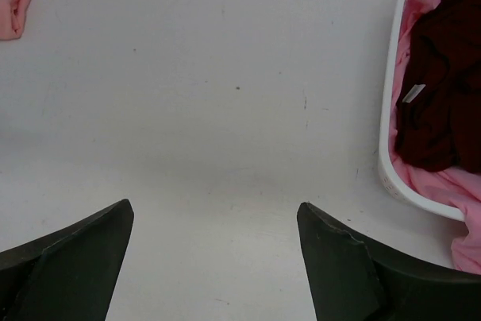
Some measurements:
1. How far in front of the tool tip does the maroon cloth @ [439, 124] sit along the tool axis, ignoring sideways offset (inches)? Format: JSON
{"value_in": 9.3}
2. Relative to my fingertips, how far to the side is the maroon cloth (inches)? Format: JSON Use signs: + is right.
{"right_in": 11.5}
